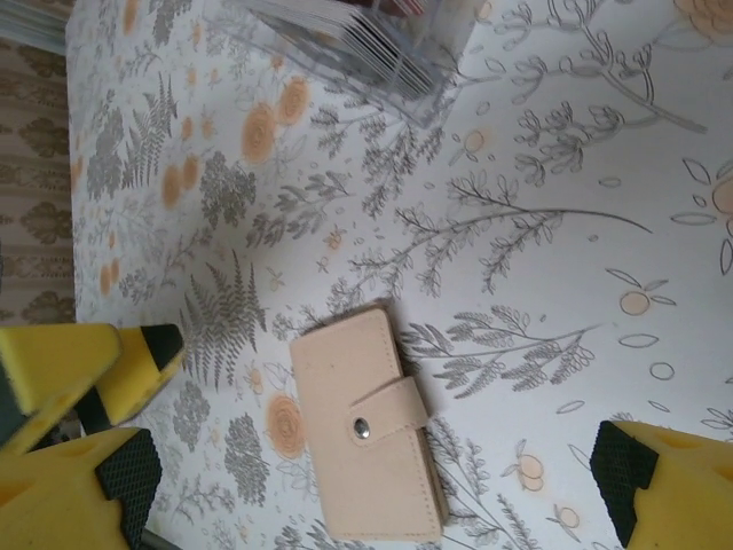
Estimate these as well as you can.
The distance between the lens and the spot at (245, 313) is 12 in.
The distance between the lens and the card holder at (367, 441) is 8 in.
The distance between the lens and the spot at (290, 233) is 11 in.
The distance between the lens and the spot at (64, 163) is 28 in.
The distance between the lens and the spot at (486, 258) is 7 in.
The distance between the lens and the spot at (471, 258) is 7 in.
